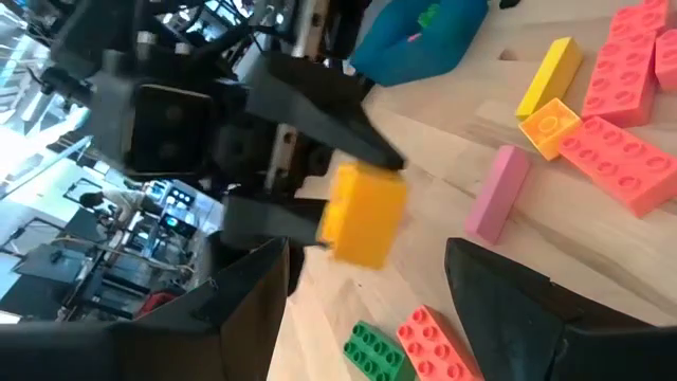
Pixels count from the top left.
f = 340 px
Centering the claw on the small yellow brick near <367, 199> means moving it 0.1 cm left and 1.5 cm up.
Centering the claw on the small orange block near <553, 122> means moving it 14.4 cm right and 2.0 cm up.
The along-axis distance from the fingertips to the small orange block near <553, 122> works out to 15.4 cm.
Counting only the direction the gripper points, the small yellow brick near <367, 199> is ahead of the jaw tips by 1.0 cm.
